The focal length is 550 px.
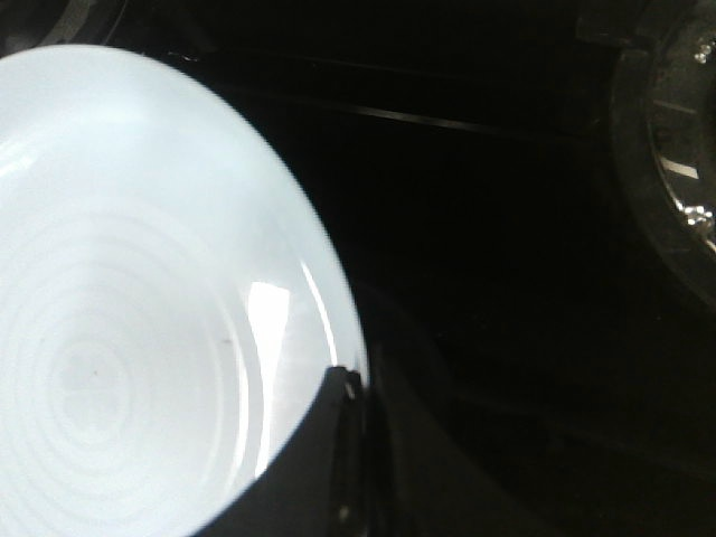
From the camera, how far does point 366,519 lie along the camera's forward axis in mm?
84

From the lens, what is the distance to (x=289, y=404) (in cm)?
13.5

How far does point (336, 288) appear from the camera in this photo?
0.129 m

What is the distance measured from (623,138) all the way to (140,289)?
0.566 feet

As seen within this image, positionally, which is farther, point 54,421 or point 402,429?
point 54,421

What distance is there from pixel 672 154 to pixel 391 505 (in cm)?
18.2

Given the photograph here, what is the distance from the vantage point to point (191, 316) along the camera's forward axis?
0.144 meters

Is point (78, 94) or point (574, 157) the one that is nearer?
point (78, 94)

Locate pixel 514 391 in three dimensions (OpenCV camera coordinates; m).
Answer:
(0.056, 0.048, 0.194)

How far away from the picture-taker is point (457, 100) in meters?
0.233

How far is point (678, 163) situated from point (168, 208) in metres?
0.173

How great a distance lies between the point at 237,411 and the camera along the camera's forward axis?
0.140 meters

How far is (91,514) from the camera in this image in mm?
148

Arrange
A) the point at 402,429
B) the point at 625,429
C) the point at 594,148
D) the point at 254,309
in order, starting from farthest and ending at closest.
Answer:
the point at 594,148
the point at 625,429
the point at 254,309
the point at 402,429

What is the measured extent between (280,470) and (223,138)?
90mm

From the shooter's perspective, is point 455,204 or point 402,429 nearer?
point 402,429

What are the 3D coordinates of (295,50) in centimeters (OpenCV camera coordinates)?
(-2.8, -9.7, 26.2)

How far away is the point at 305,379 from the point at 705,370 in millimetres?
136

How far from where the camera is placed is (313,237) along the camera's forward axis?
5.23 inches

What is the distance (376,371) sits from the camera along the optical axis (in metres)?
0.106

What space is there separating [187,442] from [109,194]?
0.229ft

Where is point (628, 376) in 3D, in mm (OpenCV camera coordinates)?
(92, 41, 187)

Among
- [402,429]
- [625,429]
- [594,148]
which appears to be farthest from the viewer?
[594,148]
